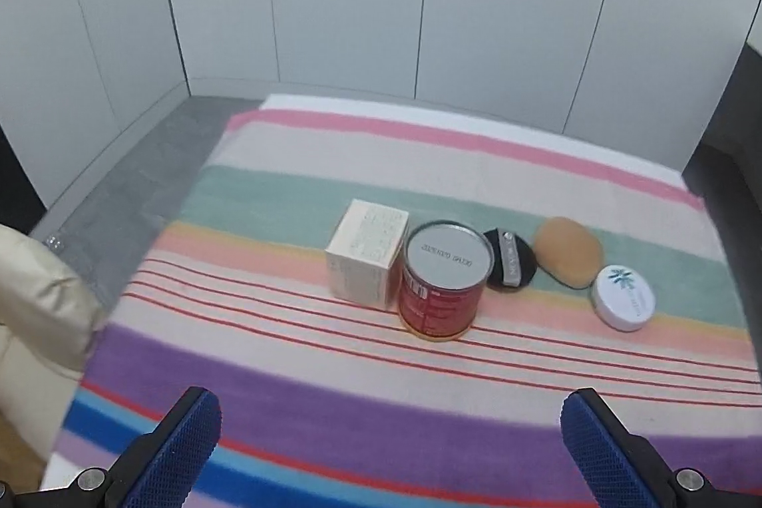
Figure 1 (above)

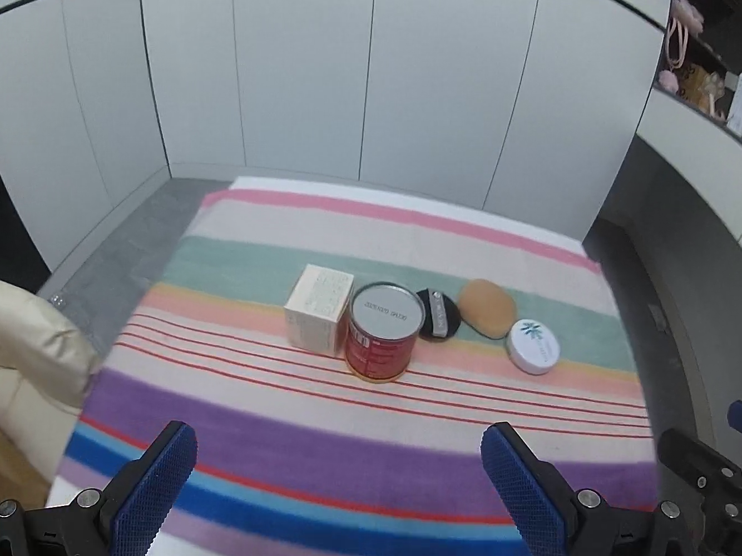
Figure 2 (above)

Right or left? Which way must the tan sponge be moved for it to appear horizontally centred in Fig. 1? left
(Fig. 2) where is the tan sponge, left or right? right
